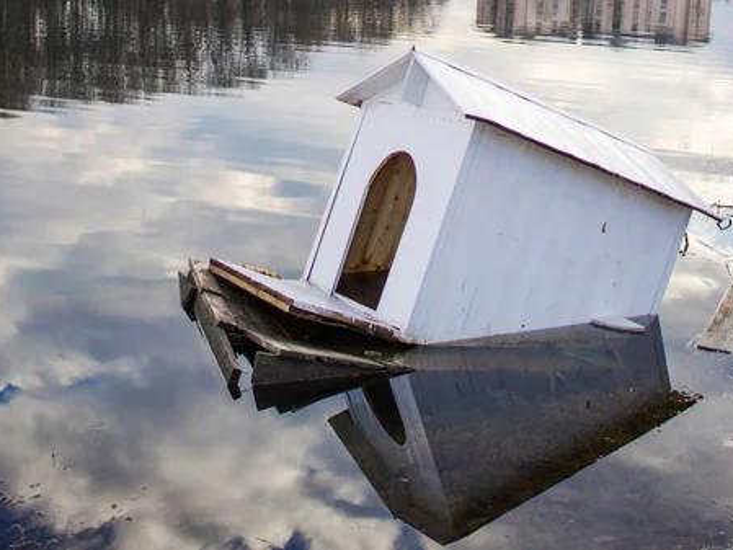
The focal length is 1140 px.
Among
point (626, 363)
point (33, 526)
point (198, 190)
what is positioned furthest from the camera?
point (198, 190)

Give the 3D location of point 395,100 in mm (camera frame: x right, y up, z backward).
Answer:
(266, 1586, -10366)

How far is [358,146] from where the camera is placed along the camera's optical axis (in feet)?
35.2

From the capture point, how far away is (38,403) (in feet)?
27.3

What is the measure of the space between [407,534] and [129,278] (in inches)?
218

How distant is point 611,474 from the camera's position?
7981 millimetres

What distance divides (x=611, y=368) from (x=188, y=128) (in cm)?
1180

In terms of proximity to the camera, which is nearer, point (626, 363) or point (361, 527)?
point (361, 527)

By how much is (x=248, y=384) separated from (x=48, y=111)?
535 inches

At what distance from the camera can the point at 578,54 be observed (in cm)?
4064

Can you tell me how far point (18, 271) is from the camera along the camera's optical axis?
11401 mm

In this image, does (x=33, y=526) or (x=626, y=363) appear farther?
(x=626, y=363)

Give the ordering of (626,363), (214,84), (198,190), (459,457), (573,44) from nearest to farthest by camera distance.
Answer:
(459,457), (626,363), (198,190), (214,84), (573,44)

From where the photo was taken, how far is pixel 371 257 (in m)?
12.1

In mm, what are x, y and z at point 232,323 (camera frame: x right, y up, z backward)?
(-1102, -403, -9352)

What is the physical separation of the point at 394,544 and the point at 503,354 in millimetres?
3618

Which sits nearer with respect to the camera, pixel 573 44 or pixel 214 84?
pixel 214 84

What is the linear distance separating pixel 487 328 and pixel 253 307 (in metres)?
2.08

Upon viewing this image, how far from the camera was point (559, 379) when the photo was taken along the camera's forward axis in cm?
979

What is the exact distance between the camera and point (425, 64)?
989 cm

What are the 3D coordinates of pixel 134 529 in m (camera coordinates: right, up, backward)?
(-1.34, -1.47, -6.55)

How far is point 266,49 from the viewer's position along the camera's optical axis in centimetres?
3532

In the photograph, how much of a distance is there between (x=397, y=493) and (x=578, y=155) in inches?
157
